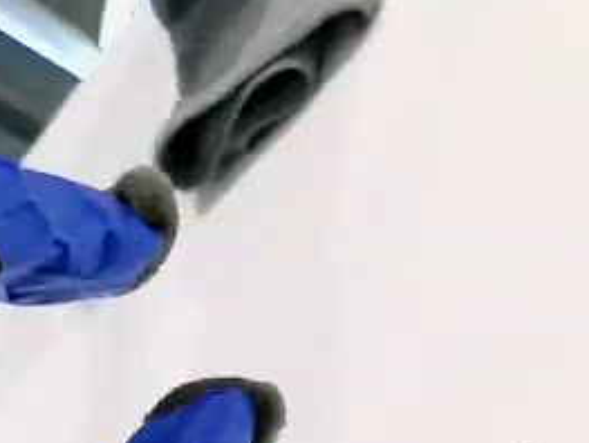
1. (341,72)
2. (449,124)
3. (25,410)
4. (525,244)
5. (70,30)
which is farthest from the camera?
(70,30)

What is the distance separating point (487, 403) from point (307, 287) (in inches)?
3.97

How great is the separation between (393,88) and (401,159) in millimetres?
41

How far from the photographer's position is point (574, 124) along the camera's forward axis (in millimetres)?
247

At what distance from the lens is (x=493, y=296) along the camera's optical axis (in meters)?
0.236

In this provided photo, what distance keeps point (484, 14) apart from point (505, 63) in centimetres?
3.3

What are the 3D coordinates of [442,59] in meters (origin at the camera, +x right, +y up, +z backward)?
(0.047, 0.051, -0.323)

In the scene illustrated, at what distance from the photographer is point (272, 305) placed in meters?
0.320

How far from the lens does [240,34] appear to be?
41.3 cm

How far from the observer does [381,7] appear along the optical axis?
38.4 centimetres

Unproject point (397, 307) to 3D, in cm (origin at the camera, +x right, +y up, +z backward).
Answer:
(2.7, -2.3, -26.5)

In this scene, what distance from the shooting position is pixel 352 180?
32.4 centimetres

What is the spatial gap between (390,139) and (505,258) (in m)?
0.089

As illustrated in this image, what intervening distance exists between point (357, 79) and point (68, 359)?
0.607 ft

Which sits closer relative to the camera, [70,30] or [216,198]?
[216,198]

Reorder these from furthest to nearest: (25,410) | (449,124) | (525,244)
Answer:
(25,410), (449,124), (525,244)

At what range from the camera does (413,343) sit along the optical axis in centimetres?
25.1

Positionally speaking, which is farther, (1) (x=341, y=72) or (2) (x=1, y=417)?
(2) (x=1, y=417)

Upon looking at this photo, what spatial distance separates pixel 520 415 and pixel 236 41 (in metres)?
0.245

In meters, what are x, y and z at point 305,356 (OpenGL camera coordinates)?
(0.003, -0.039, -0.287)

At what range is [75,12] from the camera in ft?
11.506

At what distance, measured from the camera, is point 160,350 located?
0.370 meters

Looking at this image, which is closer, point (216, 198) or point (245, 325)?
point (245, 325)
